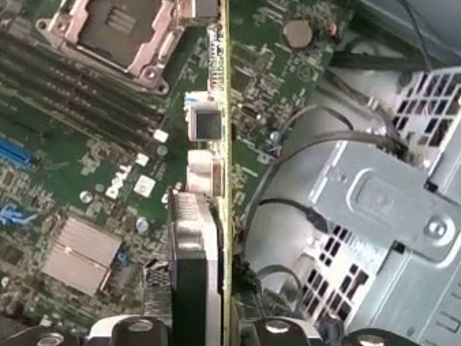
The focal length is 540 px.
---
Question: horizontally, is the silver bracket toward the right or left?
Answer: right

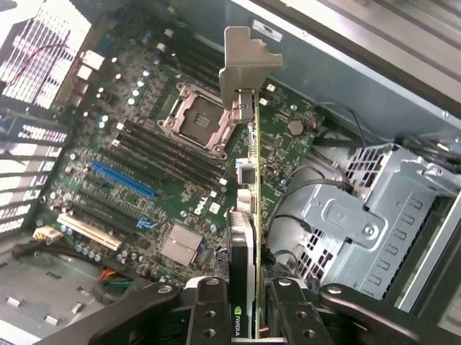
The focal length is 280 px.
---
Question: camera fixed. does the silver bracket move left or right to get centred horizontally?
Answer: left

